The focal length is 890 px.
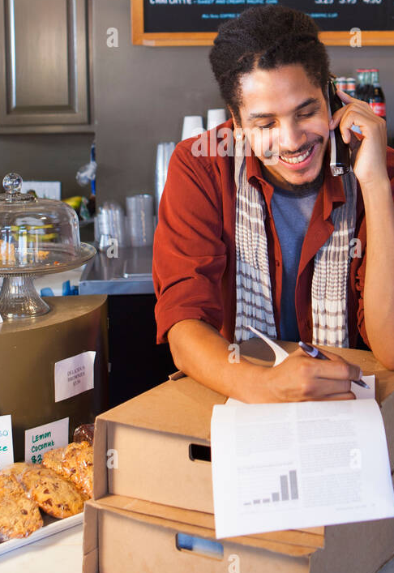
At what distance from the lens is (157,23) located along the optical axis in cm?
311

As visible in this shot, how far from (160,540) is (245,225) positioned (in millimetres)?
729

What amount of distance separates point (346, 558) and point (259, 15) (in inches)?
38.6

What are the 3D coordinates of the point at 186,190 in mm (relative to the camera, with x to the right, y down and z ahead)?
(-21, -186, 1734)

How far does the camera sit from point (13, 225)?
1.75 m

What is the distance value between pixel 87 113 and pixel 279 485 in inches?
127

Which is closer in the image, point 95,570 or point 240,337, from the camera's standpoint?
point 95,570

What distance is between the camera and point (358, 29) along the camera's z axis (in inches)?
123

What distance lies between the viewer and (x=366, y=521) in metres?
1.14

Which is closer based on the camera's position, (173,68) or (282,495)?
(282,495)

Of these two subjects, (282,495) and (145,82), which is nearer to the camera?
(282,495)

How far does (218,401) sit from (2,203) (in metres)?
0.75

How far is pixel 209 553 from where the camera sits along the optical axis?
114 centimetres

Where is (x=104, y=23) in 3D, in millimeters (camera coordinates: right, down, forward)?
(-335, -948, 3164)

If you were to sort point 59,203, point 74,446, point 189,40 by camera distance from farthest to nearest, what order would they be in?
point 189,40
point 59,203
point 74,446

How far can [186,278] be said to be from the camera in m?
1.64

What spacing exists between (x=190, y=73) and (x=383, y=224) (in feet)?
5.80

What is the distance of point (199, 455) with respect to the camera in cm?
115

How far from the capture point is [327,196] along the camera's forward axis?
171 cm

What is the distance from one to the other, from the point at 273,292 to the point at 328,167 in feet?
0.88

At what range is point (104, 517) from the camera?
1.21m

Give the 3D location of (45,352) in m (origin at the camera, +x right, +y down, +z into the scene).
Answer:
(-0.27, 0.11, 1.61)

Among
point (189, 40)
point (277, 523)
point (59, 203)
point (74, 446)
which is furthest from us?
point (189, 40)
